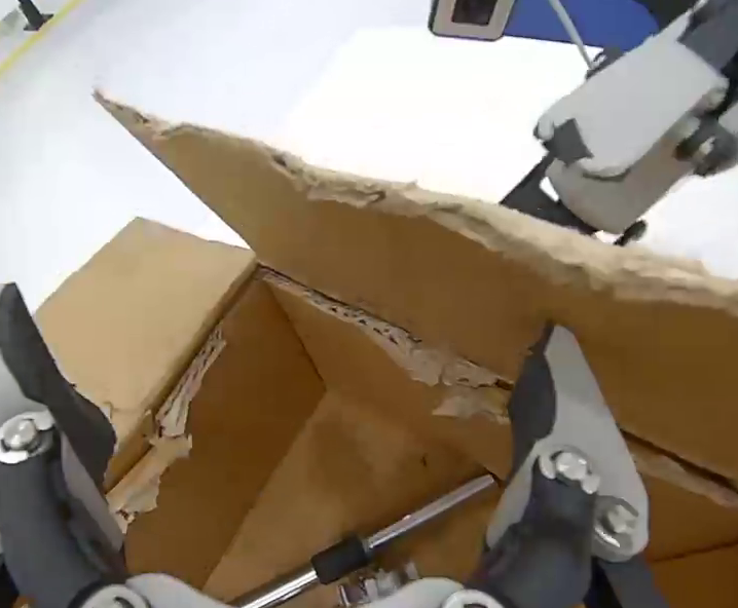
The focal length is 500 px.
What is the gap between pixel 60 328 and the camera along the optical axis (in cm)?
25.0

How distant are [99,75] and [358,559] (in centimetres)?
227.8

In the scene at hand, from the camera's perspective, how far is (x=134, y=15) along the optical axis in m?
2.127

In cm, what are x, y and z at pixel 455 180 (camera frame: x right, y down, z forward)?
(7.7, -11.1, 45.7)

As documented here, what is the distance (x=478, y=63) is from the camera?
0.535 m

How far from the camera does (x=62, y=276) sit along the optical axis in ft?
4.472

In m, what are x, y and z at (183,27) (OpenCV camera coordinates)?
(-0.781, -1.187, 1.983)

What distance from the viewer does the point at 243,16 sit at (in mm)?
1930

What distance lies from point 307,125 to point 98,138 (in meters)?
1.553

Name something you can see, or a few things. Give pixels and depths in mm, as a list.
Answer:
- black collar [340, 561]: 305 mm

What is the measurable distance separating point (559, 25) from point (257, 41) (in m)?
1.350

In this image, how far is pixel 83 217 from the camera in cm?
148.5

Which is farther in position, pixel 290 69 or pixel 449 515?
pixel 290 69

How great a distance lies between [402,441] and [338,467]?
4.9cm

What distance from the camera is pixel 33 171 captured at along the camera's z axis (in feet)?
5.456

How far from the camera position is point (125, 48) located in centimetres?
199.2
